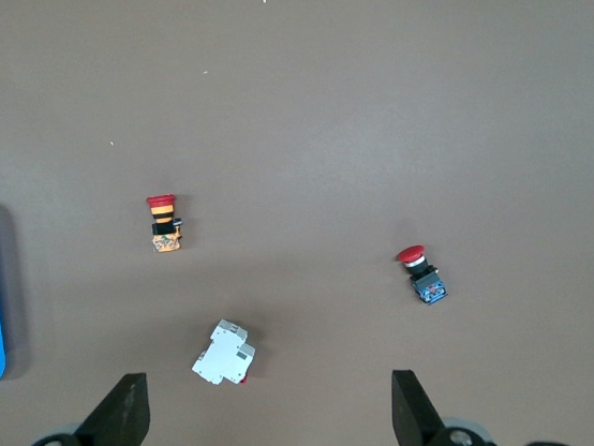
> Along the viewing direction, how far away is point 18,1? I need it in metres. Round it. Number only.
0.58
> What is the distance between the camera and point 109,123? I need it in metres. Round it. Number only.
0.59
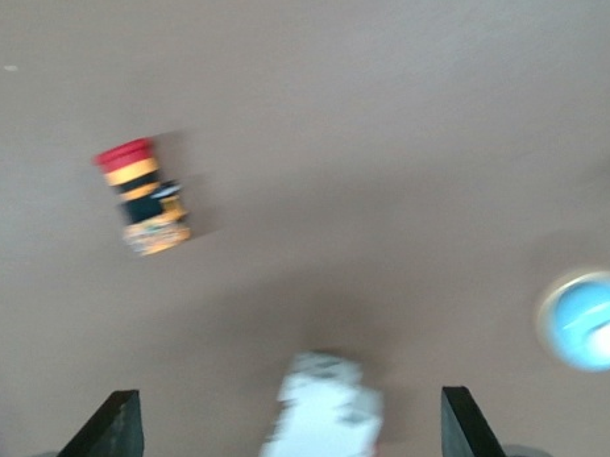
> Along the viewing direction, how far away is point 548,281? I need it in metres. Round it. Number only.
0.35
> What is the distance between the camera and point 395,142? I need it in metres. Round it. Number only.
0.34
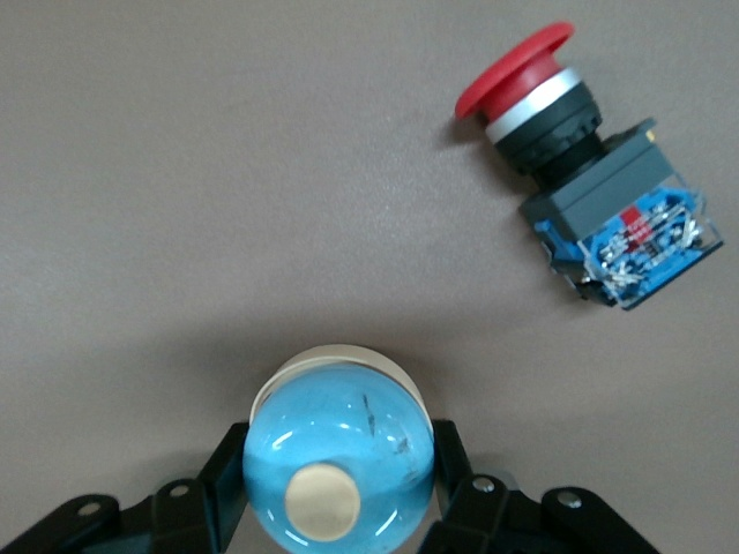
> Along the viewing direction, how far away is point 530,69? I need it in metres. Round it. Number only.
0.12
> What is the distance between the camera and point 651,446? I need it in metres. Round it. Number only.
0.15
